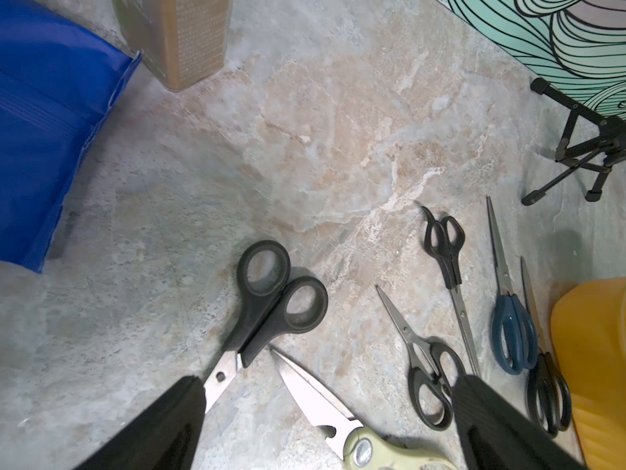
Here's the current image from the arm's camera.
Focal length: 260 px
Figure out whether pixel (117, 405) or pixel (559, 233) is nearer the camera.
pixel (117, 405)
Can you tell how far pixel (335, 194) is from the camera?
approx. 20.3 centimetres
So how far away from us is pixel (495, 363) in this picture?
approx. 24.4 centimetres
